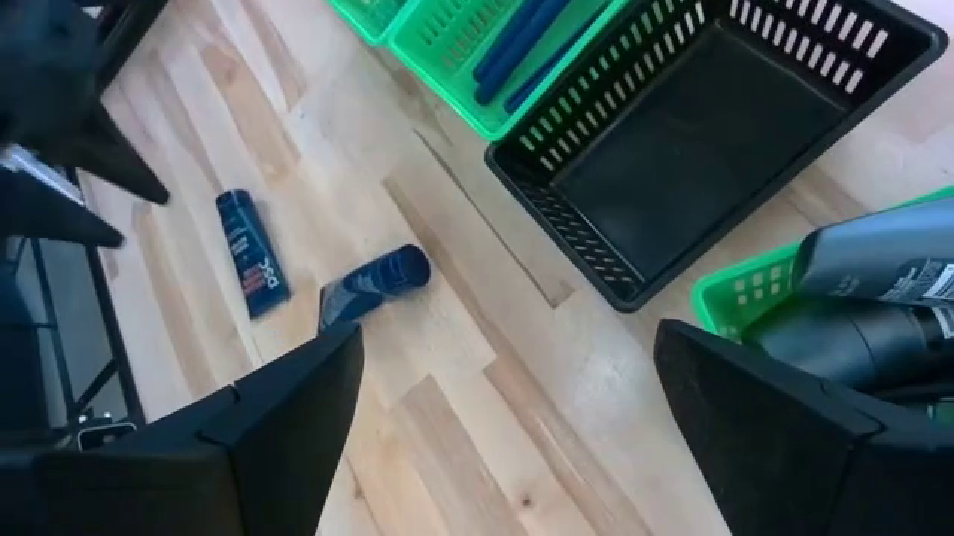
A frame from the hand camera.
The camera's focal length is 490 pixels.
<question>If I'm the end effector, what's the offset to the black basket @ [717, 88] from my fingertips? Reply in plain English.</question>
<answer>The black basket @ [717, 88] is 119 mm right, 54 mm up and 176 mm forward.</answer>
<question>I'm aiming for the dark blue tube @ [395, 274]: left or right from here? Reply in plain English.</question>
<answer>Confirmed: left.</answer>
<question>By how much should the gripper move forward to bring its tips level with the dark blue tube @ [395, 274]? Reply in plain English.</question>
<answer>181 mm along the approach axis.</answer>
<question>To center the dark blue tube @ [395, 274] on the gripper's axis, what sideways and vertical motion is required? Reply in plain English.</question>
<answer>The in-plane displacement from the gripper axis to the dark blue tube @ [395, 274] amounts to 58 mm left and 54 mm down.</answer>
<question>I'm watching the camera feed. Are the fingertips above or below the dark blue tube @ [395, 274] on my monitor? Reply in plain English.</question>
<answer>In the photo, the fingertips are below the dark blue tube @ [395, 274].</answer>
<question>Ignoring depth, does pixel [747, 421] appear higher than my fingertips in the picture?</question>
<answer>No.</answer>
